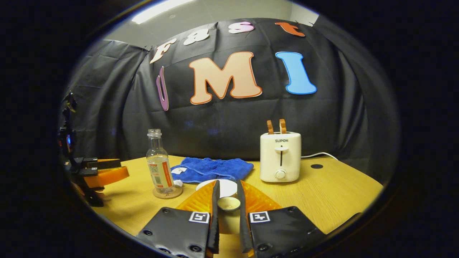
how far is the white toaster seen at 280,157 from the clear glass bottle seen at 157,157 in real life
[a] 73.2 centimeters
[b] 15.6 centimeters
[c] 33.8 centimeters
[c]

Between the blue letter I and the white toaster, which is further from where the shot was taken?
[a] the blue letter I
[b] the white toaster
[a]

